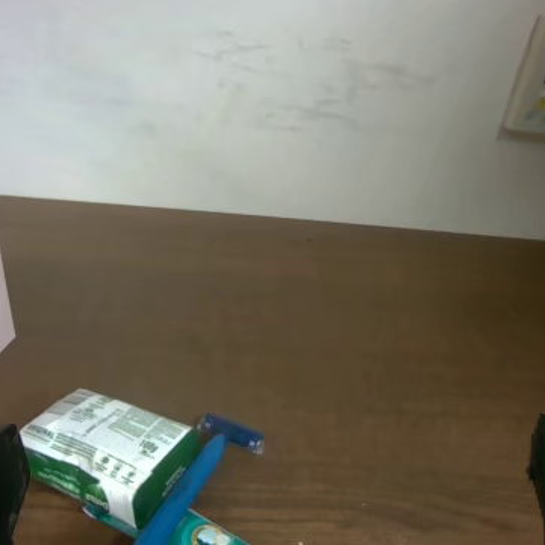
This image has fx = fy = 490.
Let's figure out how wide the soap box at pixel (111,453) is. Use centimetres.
5.4 centimetres

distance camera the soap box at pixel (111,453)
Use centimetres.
24.7 centimetres

